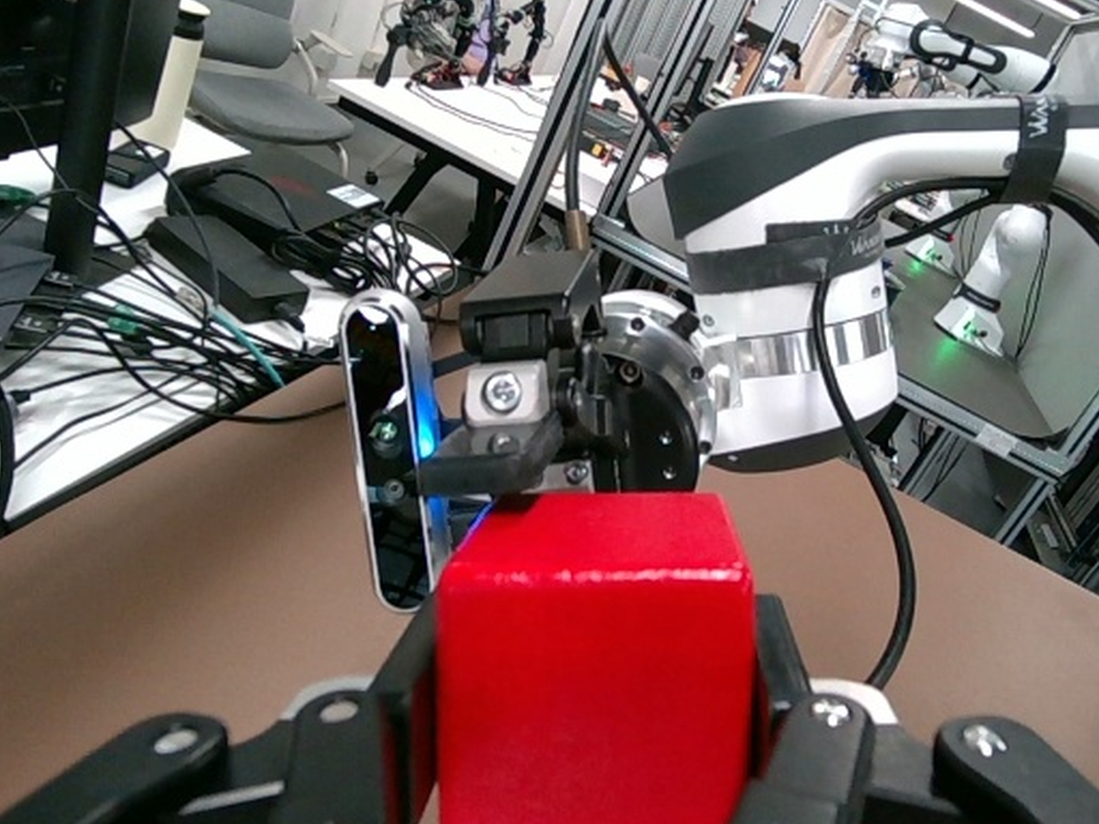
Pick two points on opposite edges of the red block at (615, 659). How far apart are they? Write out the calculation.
Physical span ≈ 4.9 cm
Endpoints: (436, 659), (754, 659)
Span in the image = 754 − 436 = 318 px
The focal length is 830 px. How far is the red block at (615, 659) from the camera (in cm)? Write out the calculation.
Depth = focal length × physical span ÷ span in the image = 830 × 4.9 ÷ 318 = 12.8 cm
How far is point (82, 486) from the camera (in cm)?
64.1
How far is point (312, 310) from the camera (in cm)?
101.9
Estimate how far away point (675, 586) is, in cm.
12.7
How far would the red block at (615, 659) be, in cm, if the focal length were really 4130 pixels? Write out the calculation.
Depth = focal length × physical span ÷ span in the image = 4130 × 4.9 ÷ 318 = 63.6 cm
